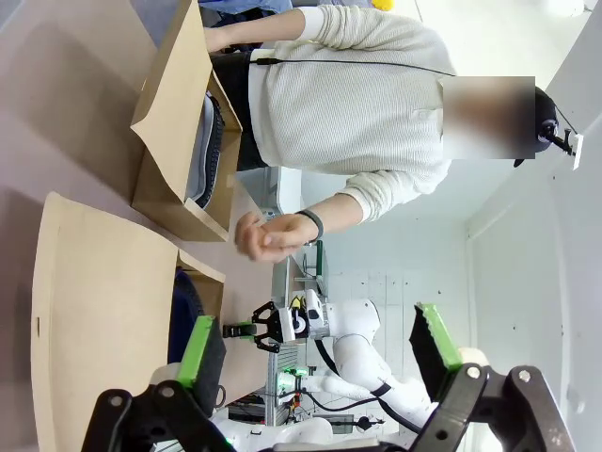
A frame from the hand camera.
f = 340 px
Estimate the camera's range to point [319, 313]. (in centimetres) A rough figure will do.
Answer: ~80 cm
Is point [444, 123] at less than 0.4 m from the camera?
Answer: no
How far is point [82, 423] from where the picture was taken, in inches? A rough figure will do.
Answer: ~8 in
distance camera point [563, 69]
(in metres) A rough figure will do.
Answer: ~2.12 m
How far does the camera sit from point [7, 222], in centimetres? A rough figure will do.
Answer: ~23 cm
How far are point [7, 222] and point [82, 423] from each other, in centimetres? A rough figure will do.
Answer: ~19 cm
